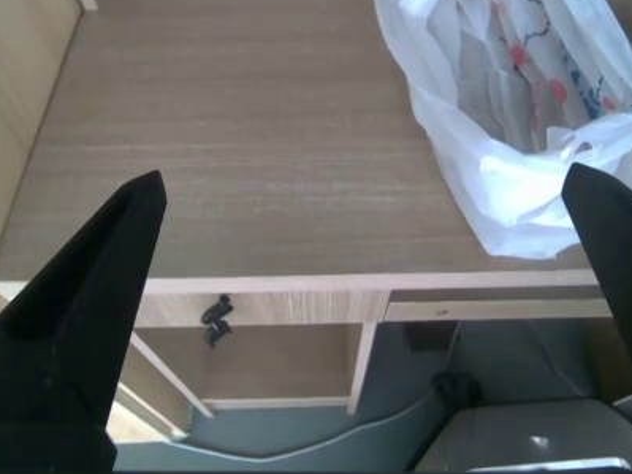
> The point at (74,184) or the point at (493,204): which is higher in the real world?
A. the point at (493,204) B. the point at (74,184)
A
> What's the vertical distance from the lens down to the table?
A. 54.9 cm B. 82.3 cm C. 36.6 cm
C
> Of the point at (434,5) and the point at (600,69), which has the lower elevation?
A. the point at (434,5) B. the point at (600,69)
A
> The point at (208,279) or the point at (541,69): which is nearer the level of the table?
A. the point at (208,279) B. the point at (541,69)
A
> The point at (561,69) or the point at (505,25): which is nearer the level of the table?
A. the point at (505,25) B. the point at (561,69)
A
